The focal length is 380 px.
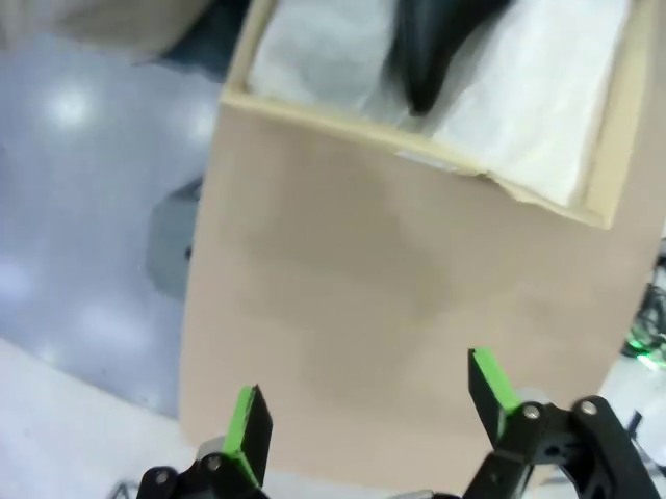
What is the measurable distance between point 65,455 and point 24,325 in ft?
2.51

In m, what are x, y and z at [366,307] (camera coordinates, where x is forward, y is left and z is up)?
(0.434, -0.036, -0.059)

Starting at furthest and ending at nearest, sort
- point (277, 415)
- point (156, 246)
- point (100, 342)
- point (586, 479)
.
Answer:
point (100, 342) → point (156, 246) → point (277, 415) → point (586, 479)

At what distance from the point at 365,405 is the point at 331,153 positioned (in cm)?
31.8

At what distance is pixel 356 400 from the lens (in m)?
0.47

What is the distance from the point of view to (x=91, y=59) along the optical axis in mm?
1175

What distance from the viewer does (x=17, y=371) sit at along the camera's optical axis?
153.7 cm

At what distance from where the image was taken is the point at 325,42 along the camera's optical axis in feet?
0.93

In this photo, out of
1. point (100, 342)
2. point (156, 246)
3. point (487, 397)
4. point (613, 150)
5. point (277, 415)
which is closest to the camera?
point (487, 397)

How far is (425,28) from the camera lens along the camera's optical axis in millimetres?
275

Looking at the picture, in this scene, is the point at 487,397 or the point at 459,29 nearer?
the point at 487,397

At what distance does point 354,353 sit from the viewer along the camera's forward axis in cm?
45.0

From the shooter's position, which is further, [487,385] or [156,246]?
[156,246]

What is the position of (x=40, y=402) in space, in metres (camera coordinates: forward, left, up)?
(1.567, 1.691, -0.841)

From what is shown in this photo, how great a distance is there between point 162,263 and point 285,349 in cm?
63.2

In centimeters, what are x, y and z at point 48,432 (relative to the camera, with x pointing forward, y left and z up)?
(154.7, 165.5, -102.1)

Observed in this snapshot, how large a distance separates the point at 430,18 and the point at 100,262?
157.9 centimetres

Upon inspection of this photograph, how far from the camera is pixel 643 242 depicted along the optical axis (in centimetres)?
39.7

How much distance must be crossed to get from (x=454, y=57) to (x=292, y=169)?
0.20 metres

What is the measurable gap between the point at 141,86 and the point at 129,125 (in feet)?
0.51

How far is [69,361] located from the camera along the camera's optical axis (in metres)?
1.56

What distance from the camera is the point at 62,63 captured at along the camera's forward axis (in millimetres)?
1174
